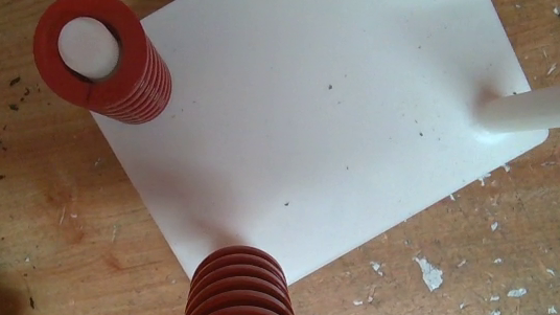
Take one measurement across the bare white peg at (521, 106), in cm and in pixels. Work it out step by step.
True span ≈ 1.3 cm
Endpoints: (520, 94), (524, 130)
Span in pixels = sqrt((524 - 520)^2 + (130 - 94)^2) = 36 px
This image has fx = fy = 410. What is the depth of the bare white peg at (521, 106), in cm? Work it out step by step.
Depth = focal length * true span / span in pixels = 410 * 1.3 / 36 = 14.8 cm
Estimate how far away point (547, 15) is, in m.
0.18
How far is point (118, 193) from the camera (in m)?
0.18
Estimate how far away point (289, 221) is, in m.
0.17
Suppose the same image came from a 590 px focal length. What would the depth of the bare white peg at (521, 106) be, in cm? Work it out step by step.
Depth = focal length * true span / span in pixels = 590 * 1.3 / 36 = 21.3 cm
